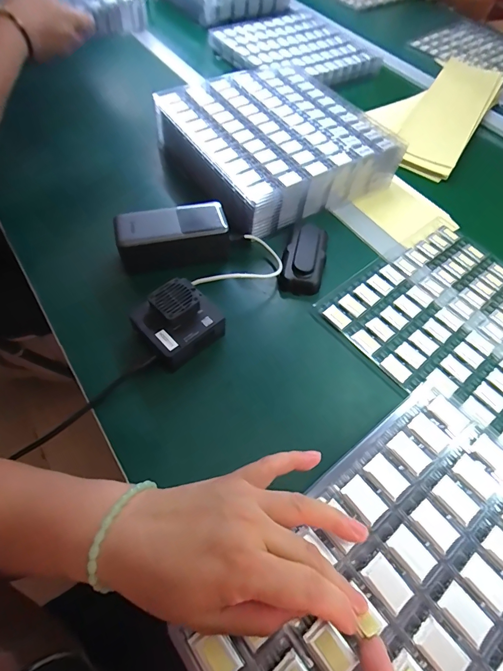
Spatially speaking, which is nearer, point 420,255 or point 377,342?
point 377,342

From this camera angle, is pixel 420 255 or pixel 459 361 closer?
pixel 459 361

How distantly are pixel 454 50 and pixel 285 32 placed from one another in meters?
0.400

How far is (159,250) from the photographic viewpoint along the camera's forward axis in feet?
1.427

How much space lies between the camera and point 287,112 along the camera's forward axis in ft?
1.760

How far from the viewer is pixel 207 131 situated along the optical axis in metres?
0.496

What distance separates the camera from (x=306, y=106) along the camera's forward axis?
0.550m

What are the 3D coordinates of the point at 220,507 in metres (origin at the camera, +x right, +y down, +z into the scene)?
(-0.019, 0.103, 0.221)

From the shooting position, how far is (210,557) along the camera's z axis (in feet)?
0.654

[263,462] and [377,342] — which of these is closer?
[263,462]

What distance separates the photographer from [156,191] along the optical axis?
0.591 m

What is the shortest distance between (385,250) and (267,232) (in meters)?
0.161

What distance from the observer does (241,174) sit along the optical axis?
0.457 m

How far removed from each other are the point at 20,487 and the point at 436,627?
0.293 meters

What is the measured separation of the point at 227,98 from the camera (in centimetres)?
54.0

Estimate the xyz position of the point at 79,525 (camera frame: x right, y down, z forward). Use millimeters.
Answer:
(-108, 119, 231)

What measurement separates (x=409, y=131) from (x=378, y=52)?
0.251m

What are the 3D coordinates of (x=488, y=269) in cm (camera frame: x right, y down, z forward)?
(31.6, -8.7, 49.1)

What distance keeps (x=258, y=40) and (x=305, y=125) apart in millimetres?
400

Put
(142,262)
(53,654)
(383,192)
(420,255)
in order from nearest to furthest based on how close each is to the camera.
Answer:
(53,654)
(142,262)
(420,255)
(383,192)

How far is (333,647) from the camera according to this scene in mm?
220

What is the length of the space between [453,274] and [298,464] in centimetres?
36.1

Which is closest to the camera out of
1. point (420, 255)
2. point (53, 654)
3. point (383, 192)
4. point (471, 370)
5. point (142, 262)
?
point (53, 654)
